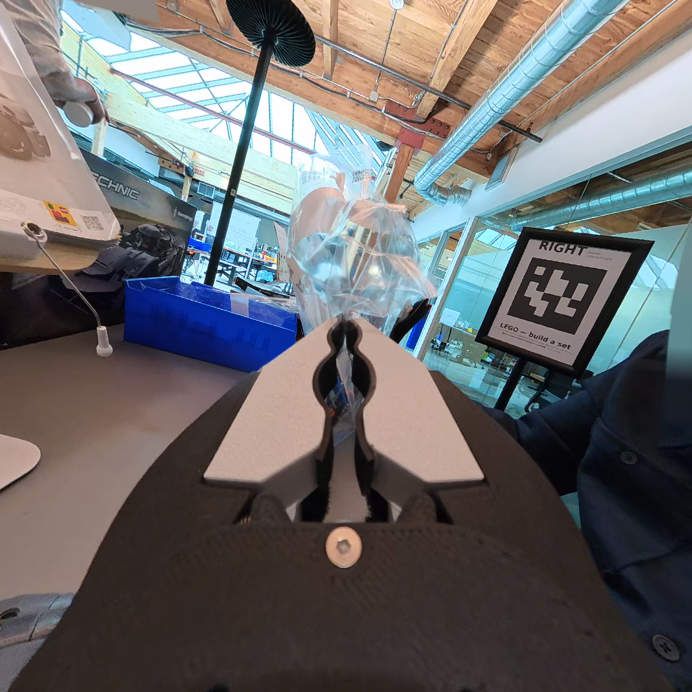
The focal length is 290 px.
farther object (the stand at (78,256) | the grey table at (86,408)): grey table
